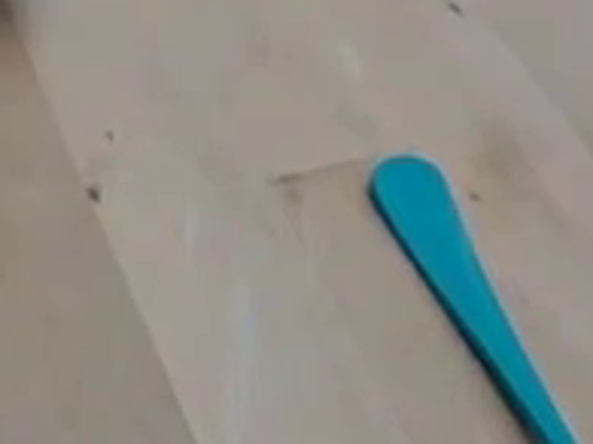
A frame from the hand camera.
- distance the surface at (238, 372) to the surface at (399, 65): 11.8 cm
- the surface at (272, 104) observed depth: 27.7 cm
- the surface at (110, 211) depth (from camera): 24.0 cm
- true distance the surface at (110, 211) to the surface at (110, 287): 2.3 cm
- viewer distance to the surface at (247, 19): 29.8 cm
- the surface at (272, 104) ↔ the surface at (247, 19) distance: 3.5 cm
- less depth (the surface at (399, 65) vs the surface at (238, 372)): the surface at (238, 372)
